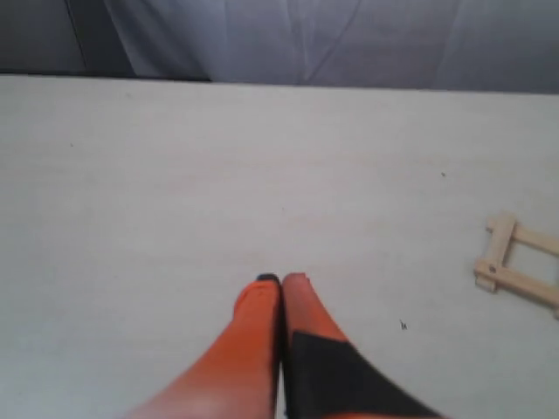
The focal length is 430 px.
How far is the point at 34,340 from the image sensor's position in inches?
15.03

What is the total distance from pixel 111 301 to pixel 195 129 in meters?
0.275

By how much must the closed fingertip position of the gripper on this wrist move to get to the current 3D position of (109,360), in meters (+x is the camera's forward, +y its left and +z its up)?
(0.254, 0.147, -0.114)

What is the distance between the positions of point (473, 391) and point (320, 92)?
1.535 feet

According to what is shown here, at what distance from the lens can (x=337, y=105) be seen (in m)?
0.666

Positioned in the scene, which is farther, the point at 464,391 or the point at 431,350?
the point at 431,350

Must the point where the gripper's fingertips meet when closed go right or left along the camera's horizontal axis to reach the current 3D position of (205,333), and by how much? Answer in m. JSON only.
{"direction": "left", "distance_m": 0.068}

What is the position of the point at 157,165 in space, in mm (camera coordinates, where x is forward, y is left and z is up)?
(548, 153, 32)

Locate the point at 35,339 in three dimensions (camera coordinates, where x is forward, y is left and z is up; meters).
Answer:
(0.383, 0.214, -0.131)

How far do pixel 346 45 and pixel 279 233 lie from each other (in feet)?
1.503

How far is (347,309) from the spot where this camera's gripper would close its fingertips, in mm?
318

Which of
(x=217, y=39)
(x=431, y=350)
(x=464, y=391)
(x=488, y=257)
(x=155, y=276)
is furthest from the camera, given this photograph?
(x=217, y=39)

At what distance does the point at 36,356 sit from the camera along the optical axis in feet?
1.221

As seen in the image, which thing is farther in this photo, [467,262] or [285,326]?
[467,262]

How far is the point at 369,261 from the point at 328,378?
40.5cm

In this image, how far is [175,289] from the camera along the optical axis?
1.395 feet

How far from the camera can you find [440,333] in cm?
40.8

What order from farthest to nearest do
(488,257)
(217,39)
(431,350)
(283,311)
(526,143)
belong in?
(217,39)
(526,143)
(488,257)
(431,350)
(283,311)

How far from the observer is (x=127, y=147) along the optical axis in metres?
0.569

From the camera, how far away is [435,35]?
0.772 metres

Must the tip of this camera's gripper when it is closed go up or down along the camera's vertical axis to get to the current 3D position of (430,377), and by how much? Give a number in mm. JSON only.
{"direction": "down", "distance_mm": 131}

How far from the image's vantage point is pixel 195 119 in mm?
621

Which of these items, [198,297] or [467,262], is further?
[467,262]

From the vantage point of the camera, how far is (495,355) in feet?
1.299

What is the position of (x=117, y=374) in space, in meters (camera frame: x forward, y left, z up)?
(0.365, 0.135, -0.155)

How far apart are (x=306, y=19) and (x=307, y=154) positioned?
0.310 m

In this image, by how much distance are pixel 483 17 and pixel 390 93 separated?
0.227 meters
